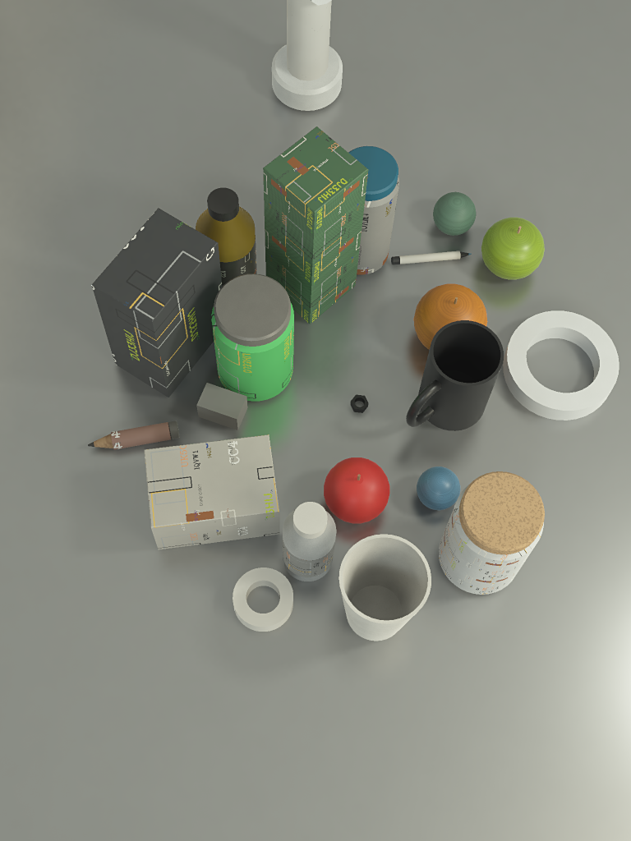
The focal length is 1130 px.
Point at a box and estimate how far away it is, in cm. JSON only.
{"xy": [212, 492], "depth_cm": 105.1}
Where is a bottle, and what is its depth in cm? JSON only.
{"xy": [308, 542], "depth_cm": 100.4}
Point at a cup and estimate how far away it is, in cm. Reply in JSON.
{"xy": [383, 585], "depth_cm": 108.2}
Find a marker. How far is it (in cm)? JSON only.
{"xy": [139, 436], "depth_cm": 112.7}
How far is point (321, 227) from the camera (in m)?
1.05
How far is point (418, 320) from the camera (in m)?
1.16
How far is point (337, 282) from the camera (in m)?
1.18
